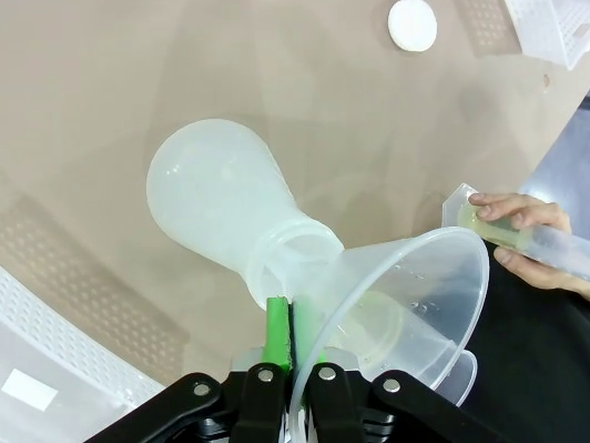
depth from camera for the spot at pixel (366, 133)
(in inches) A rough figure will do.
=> The camera is 15 inches from the spot at pixel (366, 133).
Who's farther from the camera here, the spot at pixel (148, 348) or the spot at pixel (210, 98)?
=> The spot at pixel (148, 348) is deeper.
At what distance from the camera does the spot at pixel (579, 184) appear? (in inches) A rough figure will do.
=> 94 inches from the camera.
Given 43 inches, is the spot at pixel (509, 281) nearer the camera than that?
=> Yes
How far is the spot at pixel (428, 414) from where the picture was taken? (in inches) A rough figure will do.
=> About 3 inches from the camera.
